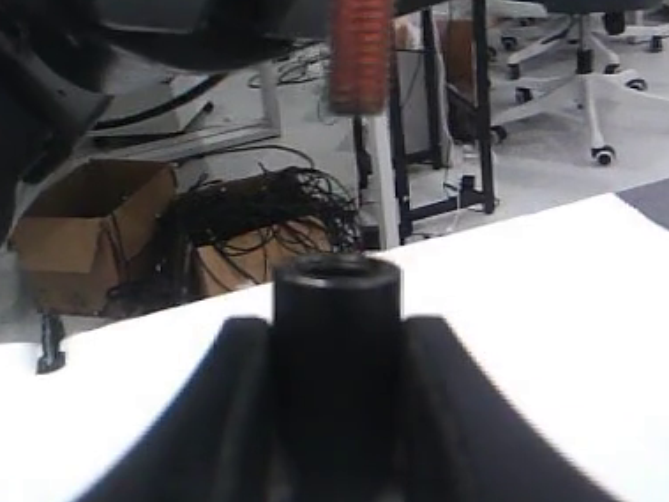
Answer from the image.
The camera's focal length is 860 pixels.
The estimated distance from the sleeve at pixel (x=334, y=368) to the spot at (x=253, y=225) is 201 cm.
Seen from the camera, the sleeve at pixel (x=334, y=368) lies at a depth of 11 cm.
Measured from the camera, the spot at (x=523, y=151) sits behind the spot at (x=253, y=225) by 56 cm.
